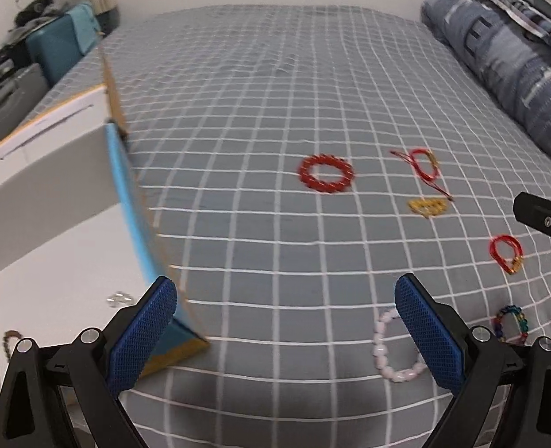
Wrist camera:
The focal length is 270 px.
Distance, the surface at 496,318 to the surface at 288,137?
approx. 397 millimeters
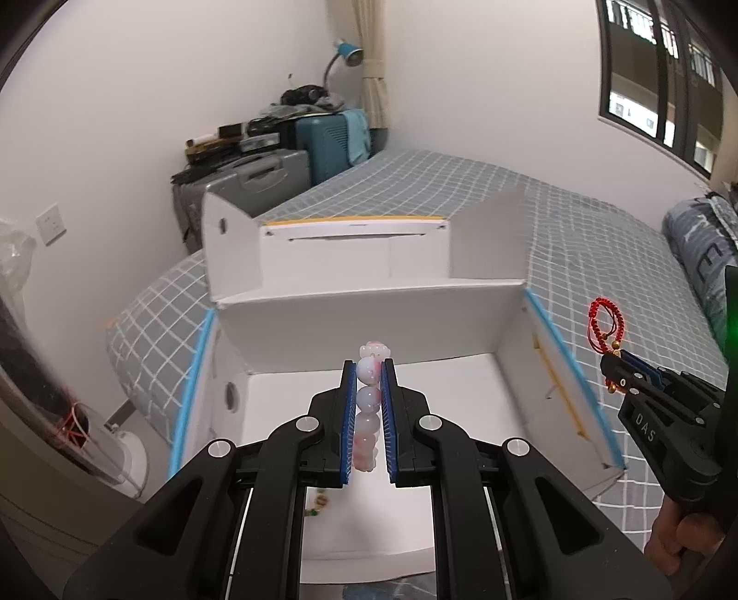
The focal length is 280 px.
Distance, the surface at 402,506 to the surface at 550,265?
approx. 613 millimeters
